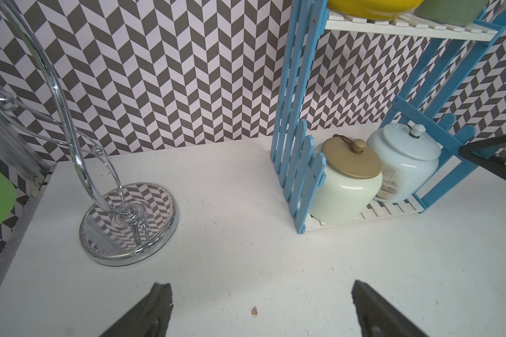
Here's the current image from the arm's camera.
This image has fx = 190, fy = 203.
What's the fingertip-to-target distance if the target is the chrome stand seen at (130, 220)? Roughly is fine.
31 centimetres.
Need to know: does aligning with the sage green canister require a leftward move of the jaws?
No.
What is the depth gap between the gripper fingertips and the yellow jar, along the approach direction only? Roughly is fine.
21 centimetres.
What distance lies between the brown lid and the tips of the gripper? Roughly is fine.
28 centimetres.
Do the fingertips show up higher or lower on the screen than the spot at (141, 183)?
Lower.
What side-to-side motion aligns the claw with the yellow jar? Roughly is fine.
Right by 15 centimetres.
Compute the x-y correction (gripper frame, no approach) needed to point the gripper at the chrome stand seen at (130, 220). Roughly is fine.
Left by 21 centimetres, then down by 11 centimetres.
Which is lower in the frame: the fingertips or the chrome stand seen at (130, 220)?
The fingertips.
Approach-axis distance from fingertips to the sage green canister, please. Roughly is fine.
28 centimetres.
